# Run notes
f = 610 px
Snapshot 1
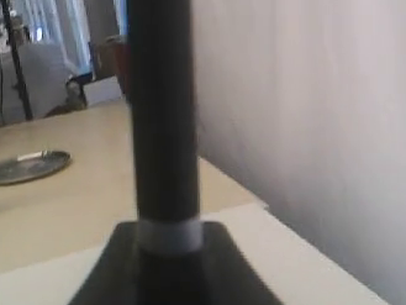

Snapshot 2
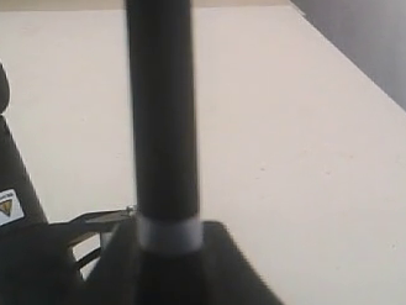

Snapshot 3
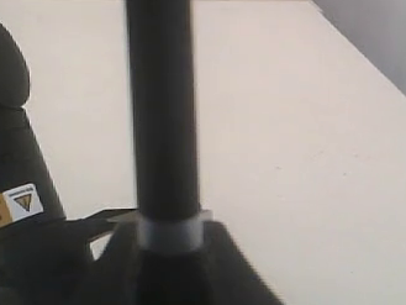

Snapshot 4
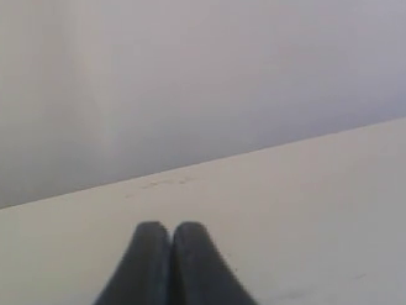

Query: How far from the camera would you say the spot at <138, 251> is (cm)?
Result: Approx. 10.3 cm
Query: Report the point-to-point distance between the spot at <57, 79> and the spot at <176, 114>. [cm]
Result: Approx. 16.5 cm
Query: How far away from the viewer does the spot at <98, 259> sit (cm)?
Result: Approx. 62.8 cm
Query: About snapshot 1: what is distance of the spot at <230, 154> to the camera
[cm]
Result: Approx. 164.2 cm
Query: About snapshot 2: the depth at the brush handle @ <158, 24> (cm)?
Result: Approx. 8.6 cm
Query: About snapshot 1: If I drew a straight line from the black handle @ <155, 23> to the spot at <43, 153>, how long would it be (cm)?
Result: Approx. 183.5 cm
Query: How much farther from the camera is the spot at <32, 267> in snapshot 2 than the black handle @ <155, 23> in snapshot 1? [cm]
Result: 19.9 cm
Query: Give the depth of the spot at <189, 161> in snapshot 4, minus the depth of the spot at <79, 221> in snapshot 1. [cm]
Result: -43.4 cm
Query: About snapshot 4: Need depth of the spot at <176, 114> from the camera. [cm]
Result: Approx. 79.8 cm
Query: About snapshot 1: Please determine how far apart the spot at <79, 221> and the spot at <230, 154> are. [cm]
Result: Approx. 52.0 cm
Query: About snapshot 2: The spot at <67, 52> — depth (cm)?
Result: Approx. 83.9 cm
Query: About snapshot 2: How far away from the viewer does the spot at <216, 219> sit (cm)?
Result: Approx. 52.2 cm
